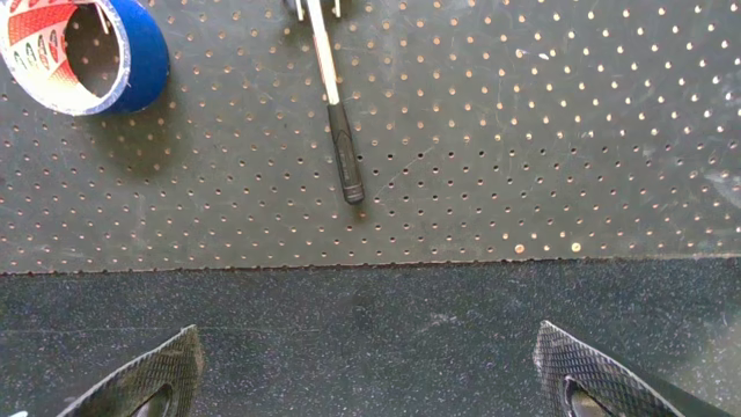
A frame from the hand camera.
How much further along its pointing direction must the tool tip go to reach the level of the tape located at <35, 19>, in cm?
about 21.9 cm
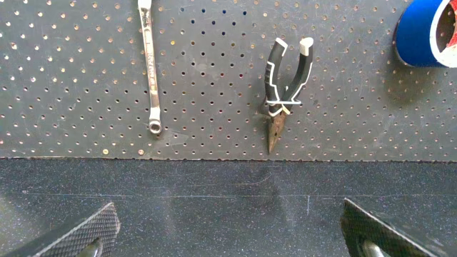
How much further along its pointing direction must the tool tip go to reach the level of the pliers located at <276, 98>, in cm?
about 21.1 cm
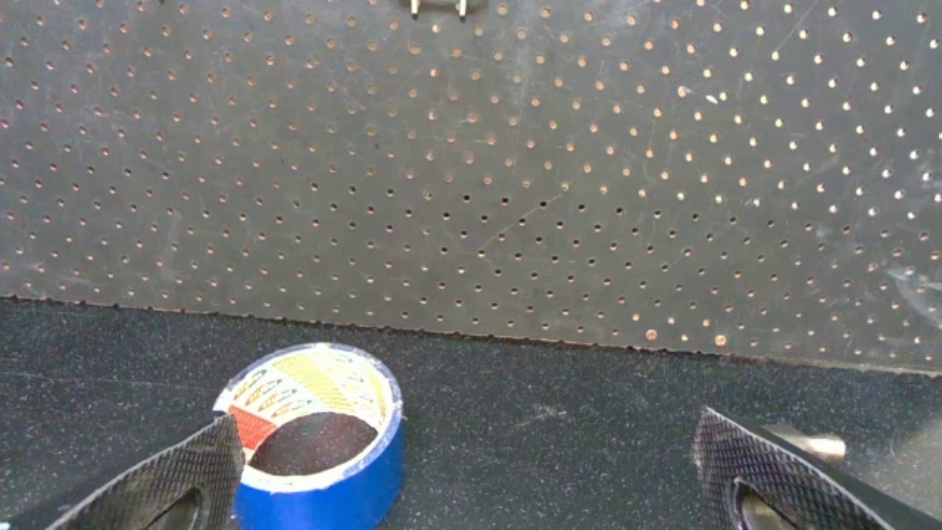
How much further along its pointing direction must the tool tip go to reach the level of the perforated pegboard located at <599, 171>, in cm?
about 23.2 cm
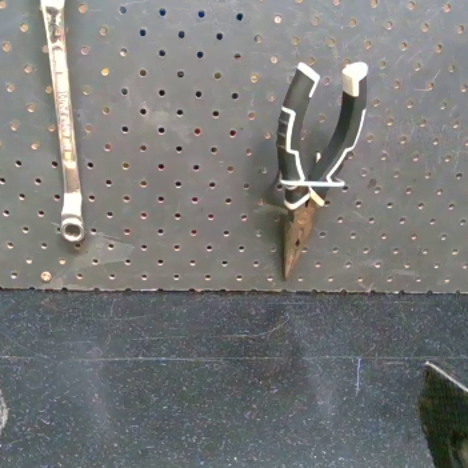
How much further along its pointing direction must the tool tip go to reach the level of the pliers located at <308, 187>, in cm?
about 21.3 cm
